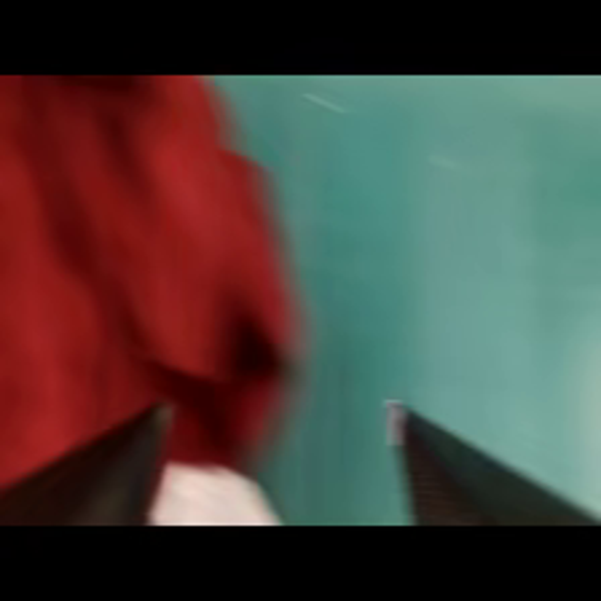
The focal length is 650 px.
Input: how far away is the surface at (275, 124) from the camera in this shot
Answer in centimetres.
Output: It's about 36 cm away.
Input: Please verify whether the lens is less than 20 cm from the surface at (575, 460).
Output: nope
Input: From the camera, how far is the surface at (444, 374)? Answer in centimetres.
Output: The depth is 36 cm.
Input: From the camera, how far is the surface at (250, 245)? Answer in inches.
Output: Maybe 14 in.
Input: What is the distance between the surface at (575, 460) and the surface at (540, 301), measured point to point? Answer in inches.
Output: approx 4 in
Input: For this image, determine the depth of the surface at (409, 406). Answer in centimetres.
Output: Looks like 36 cm.
